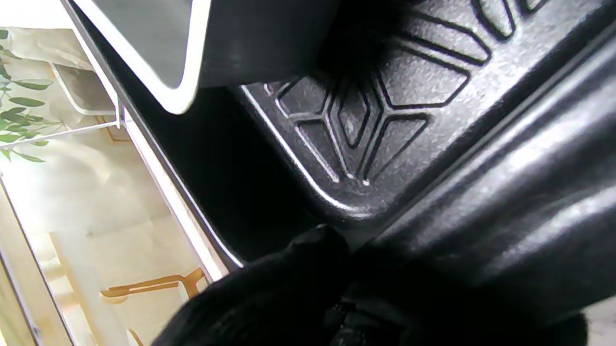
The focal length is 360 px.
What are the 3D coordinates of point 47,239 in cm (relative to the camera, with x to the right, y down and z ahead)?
(-48.4, 12.5, 68.5)

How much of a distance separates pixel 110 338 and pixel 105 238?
0.196 meters

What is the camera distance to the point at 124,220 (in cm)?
77.2

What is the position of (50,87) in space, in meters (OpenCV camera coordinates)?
(-0.585, -0.192, 0.868)

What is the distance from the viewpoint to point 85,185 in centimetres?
77.2

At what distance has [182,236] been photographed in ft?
2.675

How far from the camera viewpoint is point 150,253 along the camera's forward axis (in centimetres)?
76.7

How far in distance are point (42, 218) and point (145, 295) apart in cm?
23.8

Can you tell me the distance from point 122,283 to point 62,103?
1.436 ft

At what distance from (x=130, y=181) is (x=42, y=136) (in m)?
0.186

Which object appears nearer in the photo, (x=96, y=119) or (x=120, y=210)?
(x=120, y=210)

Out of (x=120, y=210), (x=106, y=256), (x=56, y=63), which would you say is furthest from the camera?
(x=56, y=63)

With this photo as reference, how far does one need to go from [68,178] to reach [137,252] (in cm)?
20.4

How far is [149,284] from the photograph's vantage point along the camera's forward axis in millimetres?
736

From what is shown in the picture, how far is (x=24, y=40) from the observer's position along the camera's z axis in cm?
92.1

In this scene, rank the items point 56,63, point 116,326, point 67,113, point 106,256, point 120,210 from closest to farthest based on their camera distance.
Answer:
point 116,326 < point 106,256 < point 120,210 < point 67,113 < point 56,63

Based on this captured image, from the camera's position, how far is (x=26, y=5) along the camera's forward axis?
3.120 feet

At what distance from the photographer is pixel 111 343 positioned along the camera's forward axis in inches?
25.42

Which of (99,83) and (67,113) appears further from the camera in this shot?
(99,83)

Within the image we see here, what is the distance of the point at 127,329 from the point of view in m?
0.673

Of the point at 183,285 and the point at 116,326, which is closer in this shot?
the point at 116,326

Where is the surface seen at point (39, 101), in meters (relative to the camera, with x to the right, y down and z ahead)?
(-0.583, -0.154, 0.829)

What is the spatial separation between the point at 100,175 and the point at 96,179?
0.013 meters
